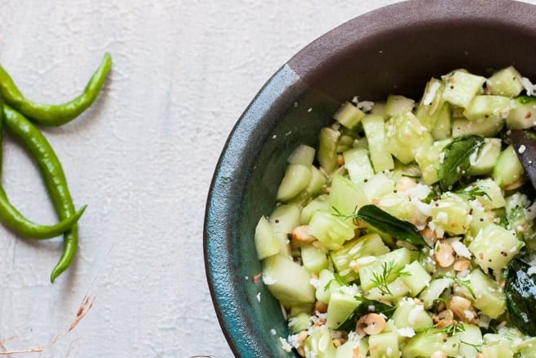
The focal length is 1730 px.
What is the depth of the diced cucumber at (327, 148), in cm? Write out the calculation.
Opposite edges: (331, 127), (327, 174)
True span ≈ 2.0 cm
Span in the image = sqrt((331 - 327)^2 + (174 - 127)^2) = 47 px
Depth = focal length * true span / span in the image = 1730 * 2.0 / 47 = 73.6 cm
